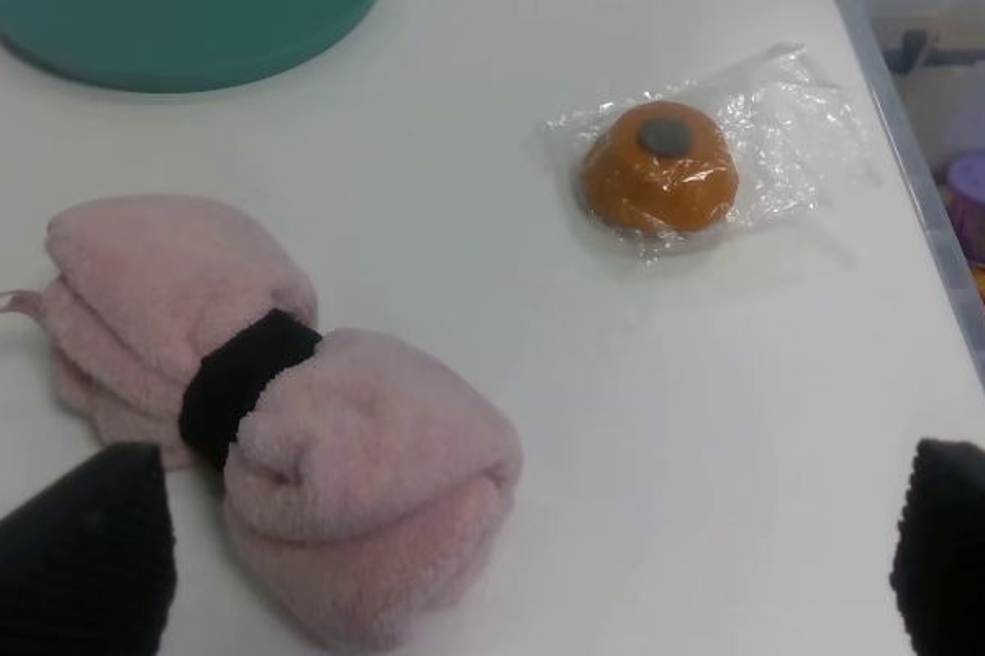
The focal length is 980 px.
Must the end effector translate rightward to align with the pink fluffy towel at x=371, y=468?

no

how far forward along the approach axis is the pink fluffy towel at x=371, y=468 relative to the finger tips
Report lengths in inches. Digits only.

5.7

